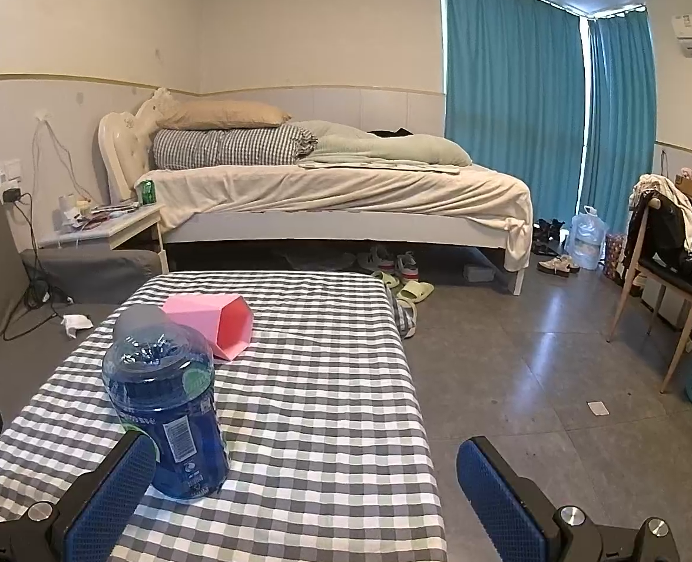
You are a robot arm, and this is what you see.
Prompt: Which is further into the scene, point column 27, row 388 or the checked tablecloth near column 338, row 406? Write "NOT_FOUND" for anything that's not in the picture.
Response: point column 27, row 388

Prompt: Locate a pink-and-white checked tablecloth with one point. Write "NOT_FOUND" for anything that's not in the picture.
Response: NOT_FOUND

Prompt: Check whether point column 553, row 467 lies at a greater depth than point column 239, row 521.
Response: Yes

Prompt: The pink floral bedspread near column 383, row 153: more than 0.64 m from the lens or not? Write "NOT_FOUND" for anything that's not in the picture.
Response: NOT_FOUND

